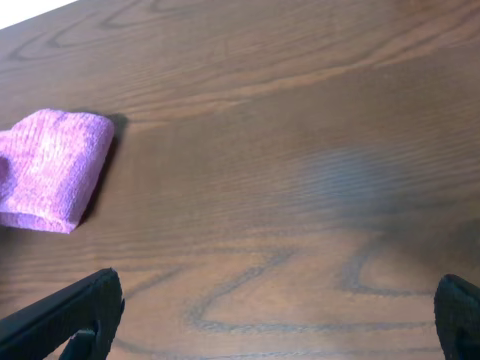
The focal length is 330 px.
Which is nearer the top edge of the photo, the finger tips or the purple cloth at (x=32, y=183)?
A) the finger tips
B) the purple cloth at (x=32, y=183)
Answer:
B
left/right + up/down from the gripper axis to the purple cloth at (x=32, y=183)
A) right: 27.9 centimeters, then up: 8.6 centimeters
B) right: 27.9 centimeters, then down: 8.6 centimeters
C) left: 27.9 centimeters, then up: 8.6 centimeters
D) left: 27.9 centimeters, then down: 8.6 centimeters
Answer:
D
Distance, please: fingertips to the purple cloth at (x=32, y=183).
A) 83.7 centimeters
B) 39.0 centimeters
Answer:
B
